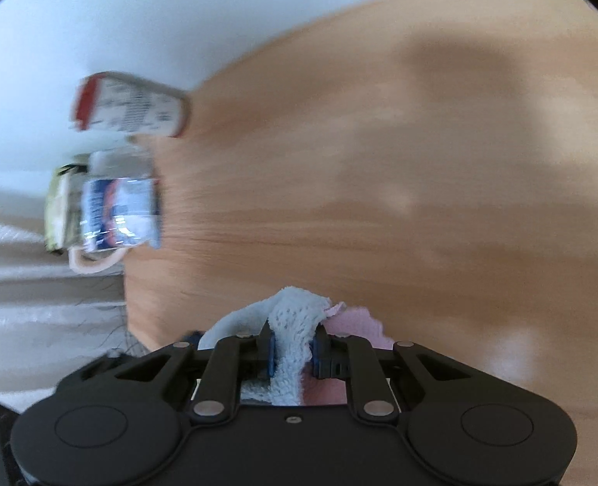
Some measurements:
How far are the spot at pixel (520,278) and the spot at pixel (328,439) from each other in centimeters? Digits only.
16.3
How far is the spot at pixel (387,143) from me, looking through this camera in centimeters? Digits only.
20.2
Is the gap between the camera and the spot at pixel (425,335) smaller than 35 centimeters? (Y/N)
Y
